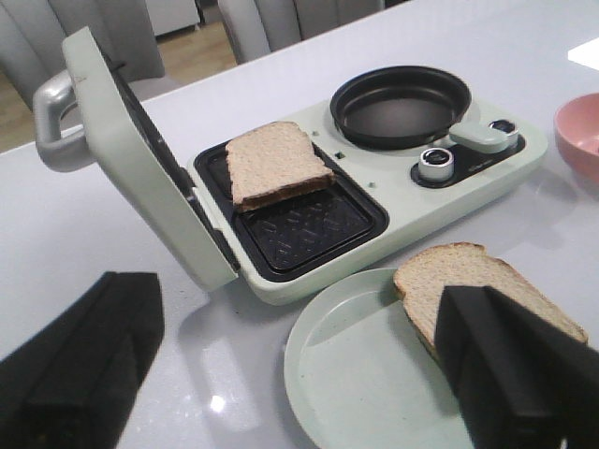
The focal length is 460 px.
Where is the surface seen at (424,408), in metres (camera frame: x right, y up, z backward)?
(0.095, -0.157, -0.355)

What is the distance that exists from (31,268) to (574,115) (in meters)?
0.660

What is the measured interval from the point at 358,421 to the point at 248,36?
3.659 feet

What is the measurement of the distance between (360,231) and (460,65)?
0.461 metres

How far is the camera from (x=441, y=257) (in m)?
0.421

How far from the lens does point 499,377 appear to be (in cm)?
7.7

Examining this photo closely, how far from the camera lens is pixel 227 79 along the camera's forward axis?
84.9cm

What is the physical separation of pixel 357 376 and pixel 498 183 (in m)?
0.234

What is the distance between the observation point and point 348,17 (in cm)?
135.5

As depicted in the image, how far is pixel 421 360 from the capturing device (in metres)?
0.384

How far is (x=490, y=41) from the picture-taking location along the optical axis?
0.797 m

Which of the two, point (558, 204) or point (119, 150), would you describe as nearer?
point (119, 150)

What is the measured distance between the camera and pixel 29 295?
52.4 cm

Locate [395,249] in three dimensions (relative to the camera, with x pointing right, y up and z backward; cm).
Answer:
(9.2, -4.4, -44.6)

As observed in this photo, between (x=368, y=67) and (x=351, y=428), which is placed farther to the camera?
(x=368, y=67)

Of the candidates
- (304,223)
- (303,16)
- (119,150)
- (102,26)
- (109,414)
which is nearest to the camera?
(109,414)

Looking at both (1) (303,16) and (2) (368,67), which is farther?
(1) (303,16)

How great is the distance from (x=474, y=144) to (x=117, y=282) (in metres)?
0.406

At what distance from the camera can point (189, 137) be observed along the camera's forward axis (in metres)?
0.720

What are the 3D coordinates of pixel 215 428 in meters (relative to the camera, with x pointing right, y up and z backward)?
(-0.068, -0.182, -0.374)

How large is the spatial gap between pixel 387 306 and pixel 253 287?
0.411 feet

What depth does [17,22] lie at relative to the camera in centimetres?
138.2

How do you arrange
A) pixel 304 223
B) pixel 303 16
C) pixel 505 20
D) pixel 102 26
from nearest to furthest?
pixel 304 223, pixel 505 20, pixel 303 16, pixel 102 26
